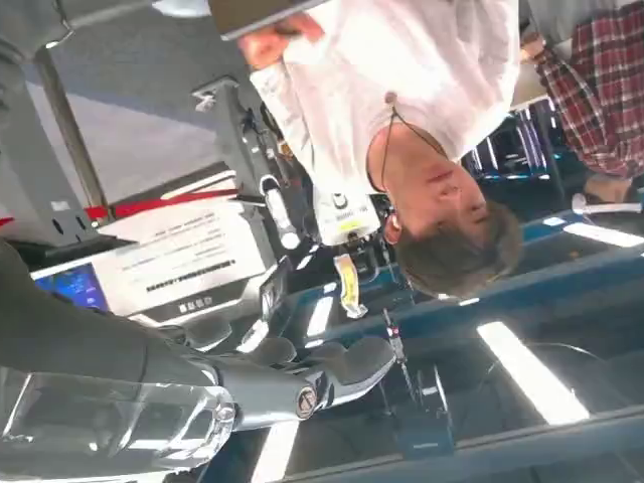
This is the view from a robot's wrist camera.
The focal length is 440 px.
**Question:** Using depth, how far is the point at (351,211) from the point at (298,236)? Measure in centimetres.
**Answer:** 29.1

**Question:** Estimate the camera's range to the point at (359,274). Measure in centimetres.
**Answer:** 222.5

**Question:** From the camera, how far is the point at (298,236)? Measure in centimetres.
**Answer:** 214.8

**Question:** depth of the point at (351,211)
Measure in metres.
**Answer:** 2.073

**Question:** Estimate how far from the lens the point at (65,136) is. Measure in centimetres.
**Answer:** 179.7

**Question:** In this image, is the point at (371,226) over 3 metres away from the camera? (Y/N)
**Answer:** N.

